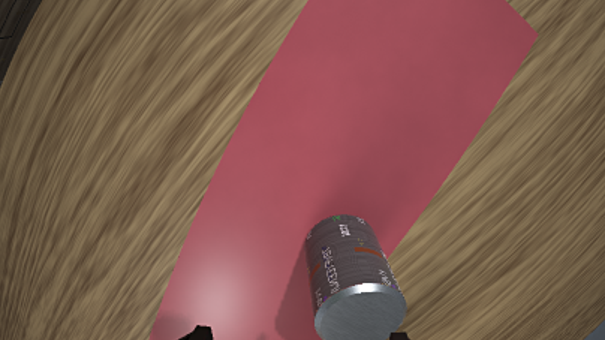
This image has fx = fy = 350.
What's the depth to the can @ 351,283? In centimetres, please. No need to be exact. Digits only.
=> 24
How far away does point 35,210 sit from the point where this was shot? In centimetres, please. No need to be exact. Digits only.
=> 31
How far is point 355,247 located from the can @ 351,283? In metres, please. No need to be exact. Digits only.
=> 0.04
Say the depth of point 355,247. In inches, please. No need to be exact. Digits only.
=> 11
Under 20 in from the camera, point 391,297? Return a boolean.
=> true
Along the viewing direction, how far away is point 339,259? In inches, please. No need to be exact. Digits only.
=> 10
